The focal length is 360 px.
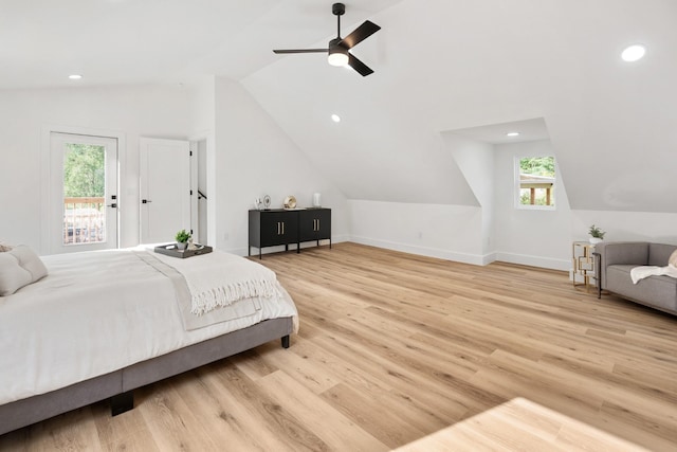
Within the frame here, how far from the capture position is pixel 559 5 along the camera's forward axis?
2768 mm

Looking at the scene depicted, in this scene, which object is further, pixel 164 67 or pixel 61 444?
pixel 164 67

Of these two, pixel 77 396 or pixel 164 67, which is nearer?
pixel 77 396

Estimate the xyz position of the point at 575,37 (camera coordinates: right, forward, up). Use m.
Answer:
(1.95, 2.93, 1.55)

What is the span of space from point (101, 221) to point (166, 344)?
4500 mm

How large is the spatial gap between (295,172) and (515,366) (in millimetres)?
5333

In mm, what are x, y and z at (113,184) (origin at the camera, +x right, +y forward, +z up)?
(-3519, 5578, 646)

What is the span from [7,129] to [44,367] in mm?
4542

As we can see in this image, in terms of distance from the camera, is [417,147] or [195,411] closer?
[195,411]

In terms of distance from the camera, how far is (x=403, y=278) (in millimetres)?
4863

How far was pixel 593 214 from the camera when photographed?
4566 millimetres

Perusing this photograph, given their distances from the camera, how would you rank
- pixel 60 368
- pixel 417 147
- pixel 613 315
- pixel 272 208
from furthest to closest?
pixel 272 208 → pixel 417 147 → pixel 613 315 → pixel 60 368

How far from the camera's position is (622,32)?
8.98 ft

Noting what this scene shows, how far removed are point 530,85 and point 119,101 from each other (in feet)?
18.5

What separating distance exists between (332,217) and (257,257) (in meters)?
2.13

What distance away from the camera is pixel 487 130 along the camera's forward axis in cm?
476

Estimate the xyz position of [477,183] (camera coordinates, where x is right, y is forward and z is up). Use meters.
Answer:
(2.18, 5.59, 0.66)

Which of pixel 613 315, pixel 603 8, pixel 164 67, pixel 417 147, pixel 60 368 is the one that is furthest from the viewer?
pixel 417 147

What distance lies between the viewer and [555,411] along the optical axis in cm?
196

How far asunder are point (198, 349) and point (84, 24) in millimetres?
2430

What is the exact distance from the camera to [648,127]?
3.32 metres

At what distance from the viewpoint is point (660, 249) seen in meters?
3.84

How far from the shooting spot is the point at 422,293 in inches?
164
